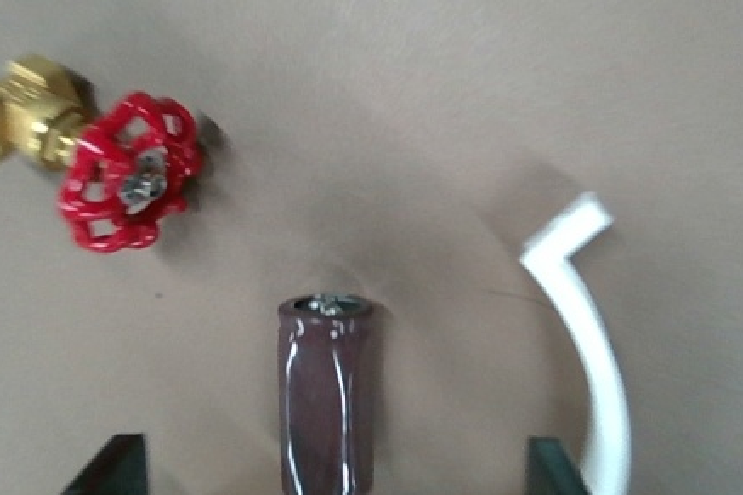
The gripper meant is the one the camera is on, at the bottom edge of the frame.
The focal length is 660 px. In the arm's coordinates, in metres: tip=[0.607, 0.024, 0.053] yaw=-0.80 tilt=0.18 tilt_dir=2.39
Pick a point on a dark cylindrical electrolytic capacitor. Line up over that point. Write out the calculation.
Dark cylindrical electrolytic capacitor: pixel (325, 398)
Where the gripper would land: (370, 409)
Offset right in the image: about -0.012 m
Offset up in the image: about 0.006 m
Image right, in the arm's axes = (cos(yaw), sin(yaw)) = (cos(-0.80), sin(-0.80)) = (0.697, -0.717)
Image up, in the arm's axes = (-sin(yaw), cos(yaw)) = (0.717, 0.697)
Move = offset right * image right + offset up * image up = -0.012 * (0.697, -0.717) + 0.006 * (0.717, 0.697) = (-0.004, 0.013) m
Goal = tip + move = (0.607, 0.024) + (-0.004, 0.013) = (0.603, 0.037) m
Length of the move = sqrt((-0.004)^2 + 0.013^2) = 0.014 m
Already lined up (within 0.02 m)? 0.014 < 0.02, so yes
